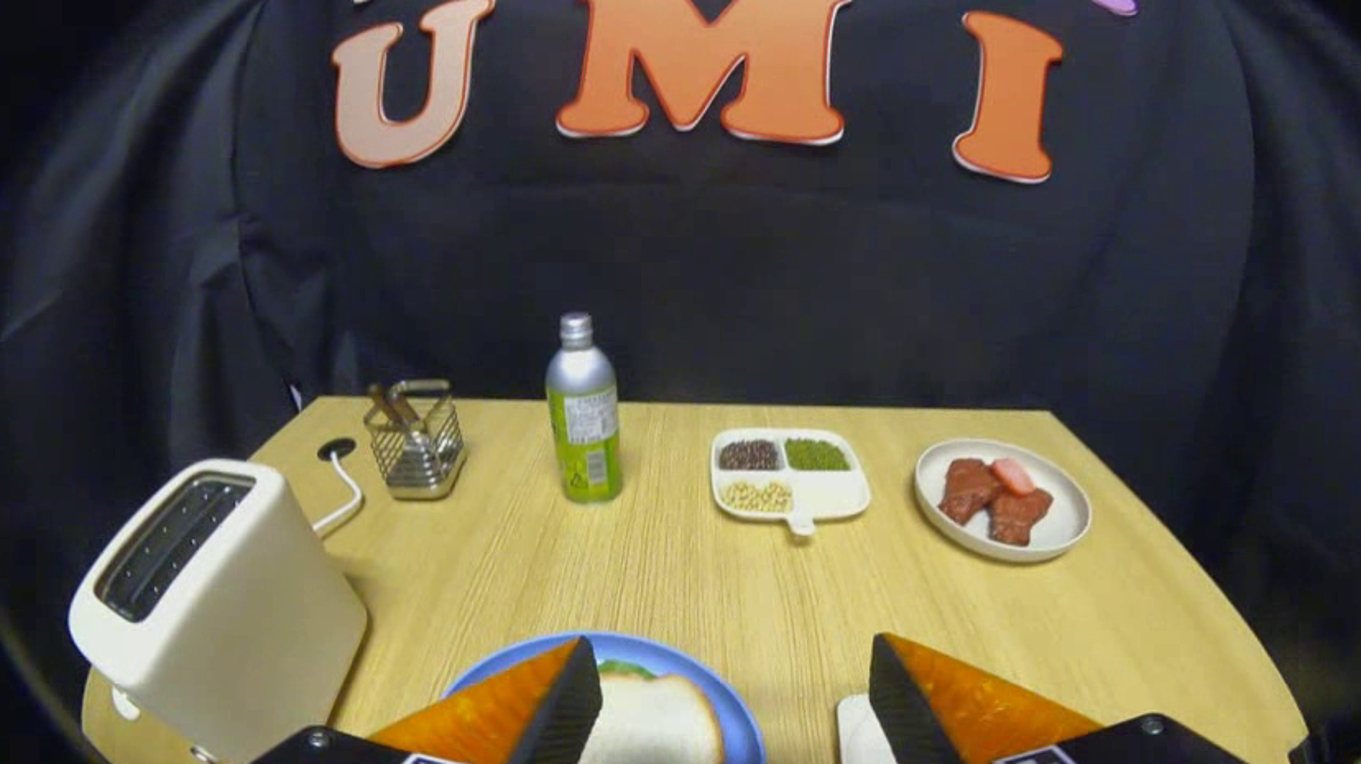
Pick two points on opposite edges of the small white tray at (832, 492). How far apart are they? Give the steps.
True size ≈ 16.1 cm
Edge pixels: (711, 479), (869, 485)
Apparent size = √((869 − 711)² + (485 − 479)²) = 158 px
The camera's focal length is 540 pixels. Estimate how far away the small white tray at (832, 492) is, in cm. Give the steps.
Depth = focal length × true size ÷ apparent size = 540 × 16.1 ÷ 158 = 55.0 cm
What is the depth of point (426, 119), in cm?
54.8
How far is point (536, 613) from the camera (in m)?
0.376
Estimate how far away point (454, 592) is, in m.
0.383
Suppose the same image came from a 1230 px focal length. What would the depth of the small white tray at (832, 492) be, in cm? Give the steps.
Depth = focal length × true size ÷ apparent size = 1230 × 16.1 ÷ 158 = 125.3 cm
